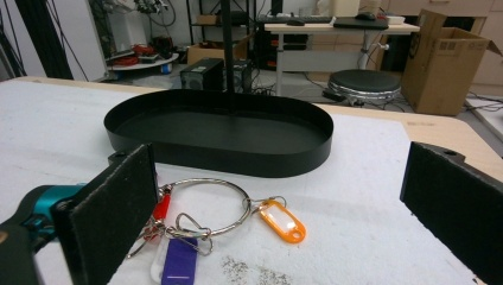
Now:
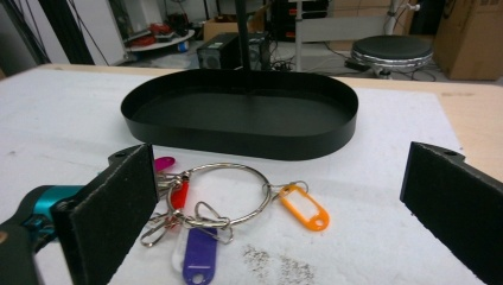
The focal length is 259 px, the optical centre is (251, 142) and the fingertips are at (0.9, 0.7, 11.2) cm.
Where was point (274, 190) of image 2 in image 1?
[254, 204]
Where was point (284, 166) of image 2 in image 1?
[263, 183]
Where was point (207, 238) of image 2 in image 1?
[187, 248]
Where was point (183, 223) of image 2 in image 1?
[164, 234]
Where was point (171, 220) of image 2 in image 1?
[152, 230]
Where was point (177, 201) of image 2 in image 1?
[159, 212]
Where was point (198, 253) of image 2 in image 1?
[178, 264]
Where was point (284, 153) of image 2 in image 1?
[264, 171]
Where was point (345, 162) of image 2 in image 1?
[321, 180]
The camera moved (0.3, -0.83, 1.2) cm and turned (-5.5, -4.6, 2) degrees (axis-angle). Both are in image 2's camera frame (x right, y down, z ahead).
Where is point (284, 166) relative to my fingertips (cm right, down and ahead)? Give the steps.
In image 1: (263, 183)
Lens distortion: small
With the camera's turn undone = (263, 183) rotated by (5.5, 4.6, -2) degrees = (285, 157)
Parallax in y = 157 - 166 = -9 px, too small to triangulate
Depth ~ 25.5 cm
Right of the camera = (x - centre x) * depth / focal length = (284 - 251) * 25.5 / 259 = 3.2 cm
Down from the camera = (y - centre y) * depth / focal length = (166 - 142) * 25.5 / 259 = 2.4 cm
From the fingertips = (right, down, depth) - fingertips = (3.2, 2.4, 25.5) - (0.9, 0.7, 11.2) = (2.3, 1.7, 14.3) cm
Between the fingers? no
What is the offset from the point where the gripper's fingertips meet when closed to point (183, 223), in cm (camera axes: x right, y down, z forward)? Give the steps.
In image 1: (164, 234)
Lens distortion: small
With the camera's turn undone = (164, 234) rotated by (5.5, 4.6, -2) degrees = (191, 208)
Parallax in y = 208 - 223 = -15 px
Pixels from centre = 208 - 142 = 66 px
Depth = (focal length * move down - pixels from centre * move ahead) / parallax = (259 * (-0.83) - 66 * 1.2) / (-15) = (-214.97 - 79.2) / (-15) = -294.17 / (-15) = 19.6 cm
Right of the camera = (x - centre x) * depth / focal length = (183 - 251) * 19.6 / 259 = -5.1 cm
Down from the camera = (y - centre y) * depth / focal length = (223 - 142) * 19.6 / 259 = 6.1 cm
From the fingertips = (right, down, depth) - fingertips = (-5.1, 6.1, 19.6) - (0.9, 0.7, 11.2) = (-6.0, 5.4, 8.4) cm
Between the fingers? no
